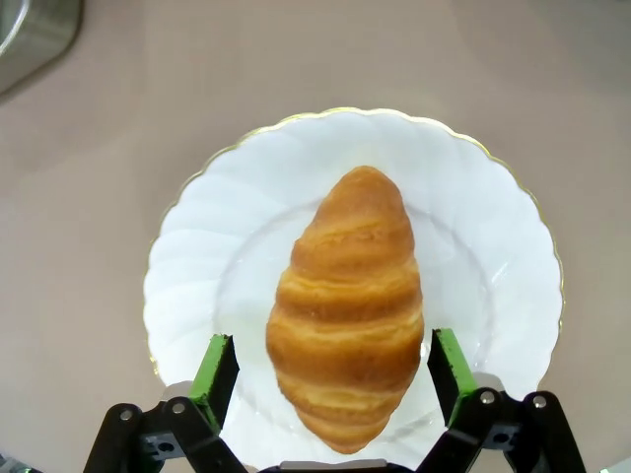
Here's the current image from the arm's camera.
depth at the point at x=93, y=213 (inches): 7.1
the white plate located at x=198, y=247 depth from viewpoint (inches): 6.5
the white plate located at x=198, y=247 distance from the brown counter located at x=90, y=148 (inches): 3.7
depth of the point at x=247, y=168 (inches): 6.0
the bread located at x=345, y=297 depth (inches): 5.3
